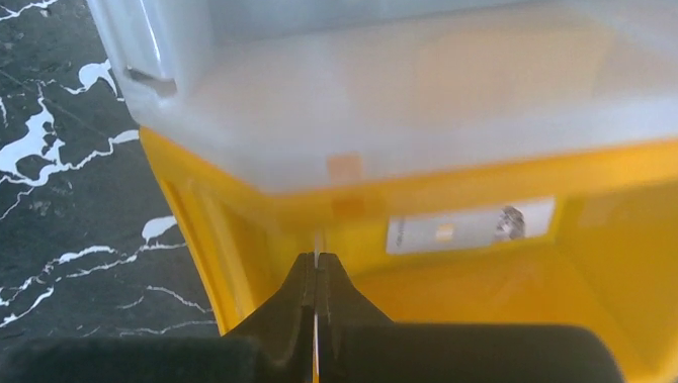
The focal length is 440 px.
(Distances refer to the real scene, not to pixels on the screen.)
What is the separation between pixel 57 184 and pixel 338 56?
12.6 cm

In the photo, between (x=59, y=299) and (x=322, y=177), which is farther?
(x=59, y=299)

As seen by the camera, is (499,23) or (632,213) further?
(632,213)

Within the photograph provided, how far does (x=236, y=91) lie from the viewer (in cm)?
10.8

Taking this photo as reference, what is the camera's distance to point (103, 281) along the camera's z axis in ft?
0.670

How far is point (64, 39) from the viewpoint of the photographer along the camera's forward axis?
14.0 centimetres

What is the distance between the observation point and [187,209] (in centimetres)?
13.4

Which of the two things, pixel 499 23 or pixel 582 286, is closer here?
pixel 499 23

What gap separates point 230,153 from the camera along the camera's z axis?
92 mm

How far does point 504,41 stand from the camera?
124mm

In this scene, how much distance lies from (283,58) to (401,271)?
0.129m

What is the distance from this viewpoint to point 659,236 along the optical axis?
0.514 feet

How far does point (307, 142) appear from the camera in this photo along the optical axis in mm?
88

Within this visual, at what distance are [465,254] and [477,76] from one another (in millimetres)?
131

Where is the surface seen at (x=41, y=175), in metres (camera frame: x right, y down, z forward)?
(-0.117, -0.006, 0.167)

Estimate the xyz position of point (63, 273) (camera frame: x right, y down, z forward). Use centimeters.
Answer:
(-12.9, 3.8, 19.8)

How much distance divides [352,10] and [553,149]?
0.084 meters
